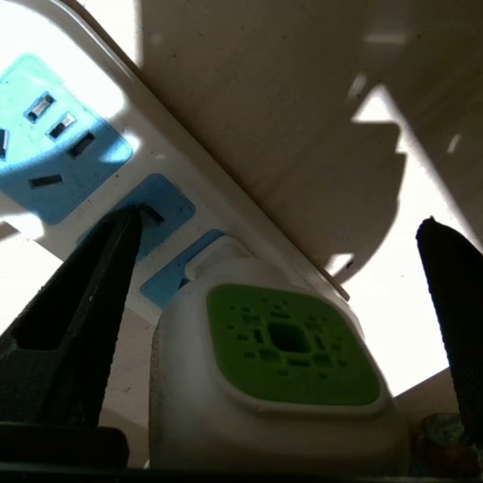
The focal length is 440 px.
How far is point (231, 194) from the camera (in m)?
0.139
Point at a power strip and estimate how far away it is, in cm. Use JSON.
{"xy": [32, 116], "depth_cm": 10.8}
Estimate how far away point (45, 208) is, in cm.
12.2
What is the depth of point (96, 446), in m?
0.059
